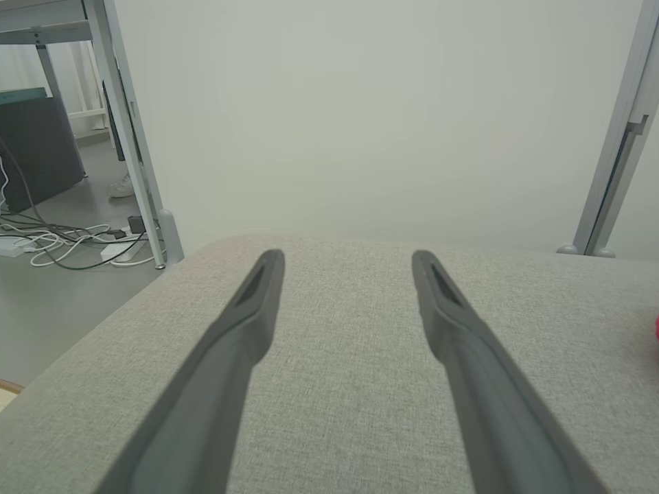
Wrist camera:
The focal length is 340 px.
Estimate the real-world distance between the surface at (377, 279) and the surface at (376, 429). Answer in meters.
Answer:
The distance is about 0.173 meters.
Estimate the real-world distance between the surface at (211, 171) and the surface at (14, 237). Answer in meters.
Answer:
The distance is about 1.117 meters.
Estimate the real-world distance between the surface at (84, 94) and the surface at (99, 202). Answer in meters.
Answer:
The distance is about 1.817 meters.
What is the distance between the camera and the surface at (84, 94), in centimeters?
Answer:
286.0 centimeters, roughly.
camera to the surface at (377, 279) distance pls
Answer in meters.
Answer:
It's roughly 0.365 meters from the lens.
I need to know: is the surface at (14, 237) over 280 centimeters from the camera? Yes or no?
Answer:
no
